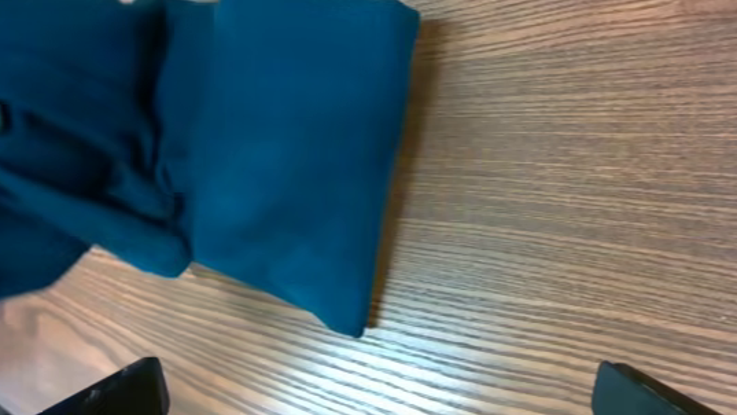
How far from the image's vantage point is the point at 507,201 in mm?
216

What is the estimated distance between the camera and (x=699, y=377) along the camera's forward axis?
0.17 meters

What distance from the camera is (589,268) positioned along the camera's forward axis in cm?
19.5

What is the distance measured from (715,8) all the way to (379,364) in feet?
0.77

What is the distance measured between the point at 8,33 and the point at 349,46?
172mm

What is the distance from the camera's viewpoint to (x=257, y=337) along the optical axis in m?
0.33

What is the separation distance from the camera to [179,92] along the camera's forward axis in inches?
11.52

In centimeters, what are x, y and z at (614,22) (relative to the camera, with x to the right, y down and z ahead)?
(10.4, -7.8, 18.5)

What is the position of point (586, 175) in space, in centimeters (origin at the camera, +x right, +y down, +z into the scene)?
(9.7, -1.4, 19.4)

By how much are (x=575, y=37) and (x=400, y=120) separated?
9.0 centimetres

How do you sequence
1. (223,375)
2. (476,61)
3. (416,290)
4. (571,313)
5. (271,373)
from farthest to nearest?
(223,375) → (271,373) → (416,290) → (476,61) → (571,313)

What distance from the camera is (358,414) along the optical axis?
0.913ft

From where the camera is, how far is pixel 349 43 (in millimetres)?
234

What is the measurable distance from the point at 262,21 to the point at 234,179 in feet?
0.31

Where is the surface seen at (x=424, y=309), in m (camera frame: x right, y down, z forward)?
(0.032, 0.057, 0.246)

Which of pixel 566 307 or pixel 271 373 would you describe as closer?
pixel 566 307

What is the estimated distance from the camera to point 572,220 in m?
0.20

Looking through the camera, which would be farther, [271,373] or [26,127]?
[271,373]

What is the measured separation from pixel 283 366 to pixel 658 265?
0.24m

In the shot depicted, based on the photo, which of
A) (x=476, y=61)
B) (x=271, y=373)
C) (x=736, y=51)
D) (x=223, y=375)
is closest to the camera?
(x=736, y=51)

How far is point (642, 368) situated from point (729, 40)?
136 mm

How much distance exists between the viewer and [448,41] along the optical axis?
0.756 feet

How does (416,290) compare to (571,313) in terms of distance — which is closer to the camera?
(571,313)
